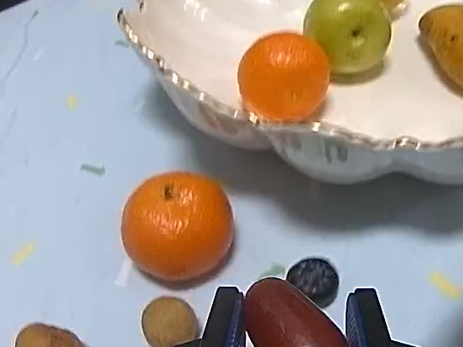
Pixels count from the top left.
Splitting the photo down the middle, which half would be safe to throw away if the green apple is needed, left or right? left
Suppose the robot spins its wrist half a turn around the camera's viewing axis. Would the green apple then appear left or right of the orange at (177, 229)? left
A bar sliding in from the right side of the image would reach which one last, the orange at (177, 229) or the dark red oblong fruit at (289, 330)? the orange
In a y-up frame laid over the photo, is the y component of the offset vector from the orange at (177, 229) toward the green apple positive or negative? positive
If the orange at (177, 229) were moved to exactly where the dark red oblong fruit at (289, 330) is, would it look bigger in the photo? yes
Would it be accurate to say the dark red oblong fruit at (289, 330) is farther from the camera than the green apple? no
